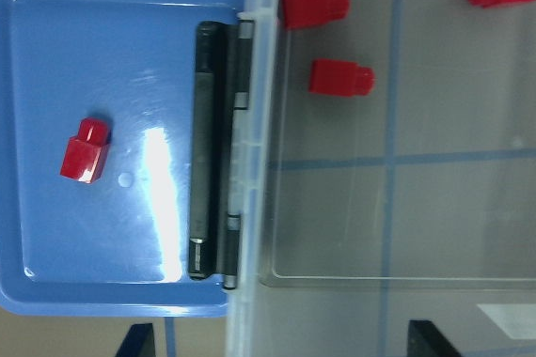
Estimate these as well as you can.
How far does the hand need to go straight ahead to be even with the red block at (x=86, y=150)?
[A] 16.8 cm
[B] 25.2 cm
[C] 11.2 cm
[D] 7.5 cm
-> B
Before grasping, in my camera's picture, do I need to go up or down to point straight at the red block at (x=86, y=150)?
[A] up
[B] down
-> A
Looking at the image, is the red block at (x=86, y=150) situated on the gripper's left or right?
[A] right
[B] left
-> B
